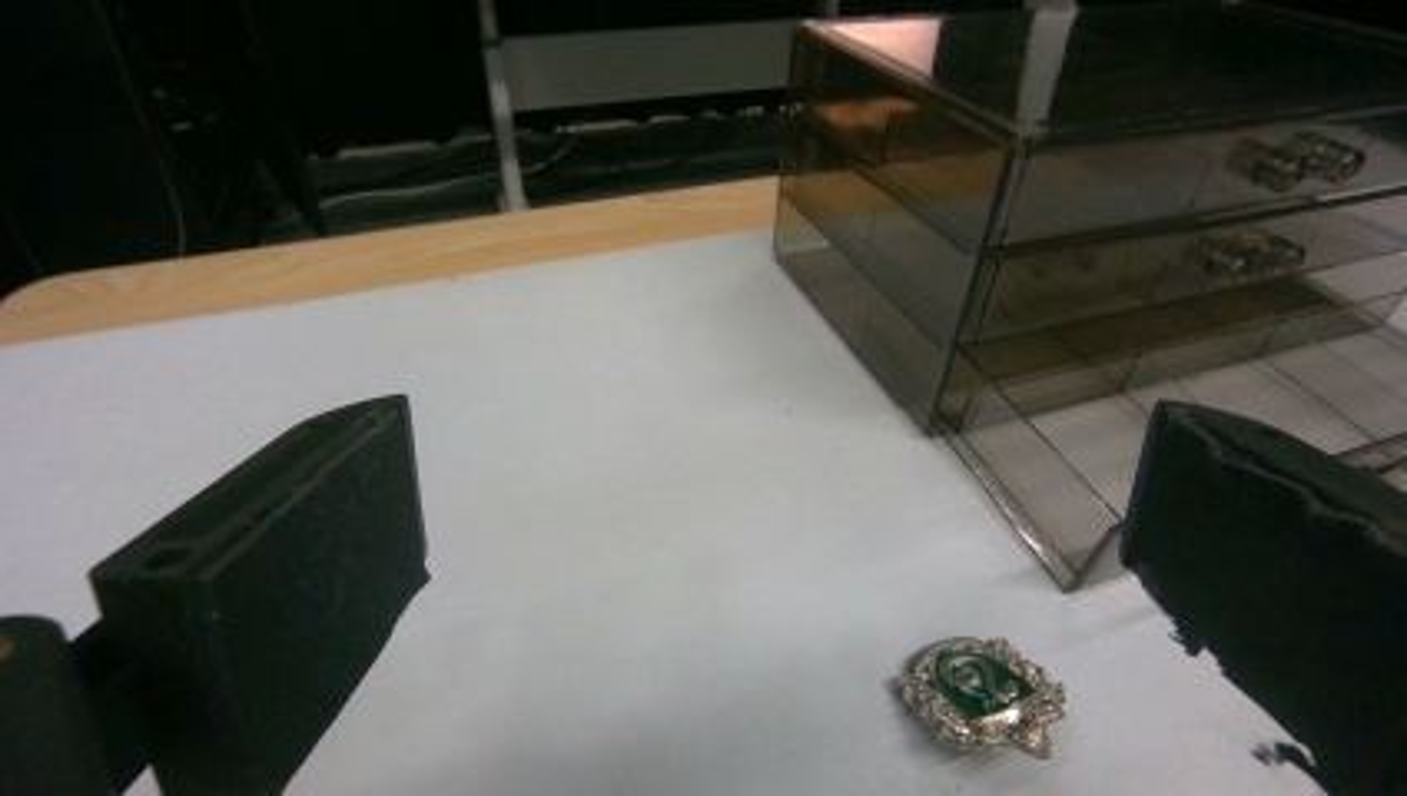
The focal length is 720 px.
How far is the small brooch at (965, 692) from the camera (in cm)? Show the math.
Real size ≈ 3.8 cm
Edges: (894, 683), (1061, 704)
Apparent size = sqrt((1061 - 894)^2 + (704 - 683)^2) = 168 px
Distance from the camera = focal length * real size / apparent size = 720 * 3.8 / 168 = 16.3 cm
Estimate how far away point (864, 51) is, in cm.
24.3
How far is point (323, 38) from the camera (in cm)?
158.7
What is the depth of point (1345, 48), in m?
0.264
